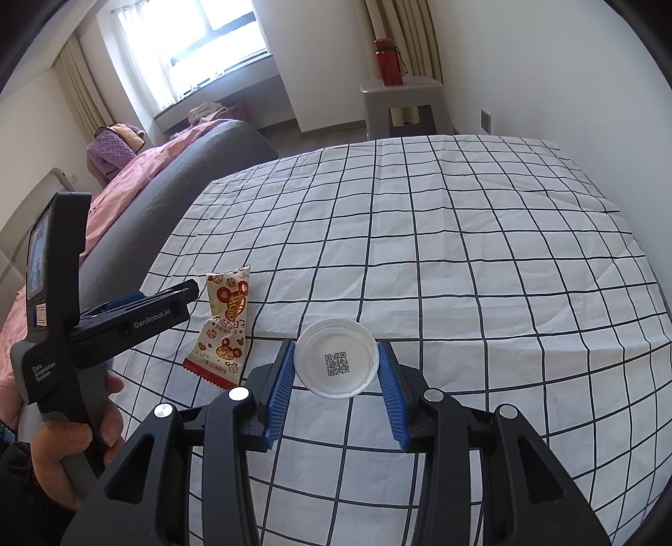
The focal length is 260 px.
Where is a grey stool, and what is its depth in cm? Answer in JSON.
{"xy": [421, 91], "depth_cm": 63.0}
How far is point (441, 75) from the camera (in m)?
1.12
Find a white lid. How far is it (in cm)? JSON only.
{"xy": [337, 351], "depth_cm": 12.2}
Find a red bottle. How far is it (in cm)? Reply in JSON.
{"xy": [390, 74], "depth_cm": 66.1}
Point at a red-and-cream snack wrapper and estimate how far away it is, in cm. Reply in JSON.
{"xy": [215, 359], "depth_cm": 18.3}
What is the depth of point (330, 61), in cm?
125.5
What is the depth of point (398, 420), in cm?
7.5
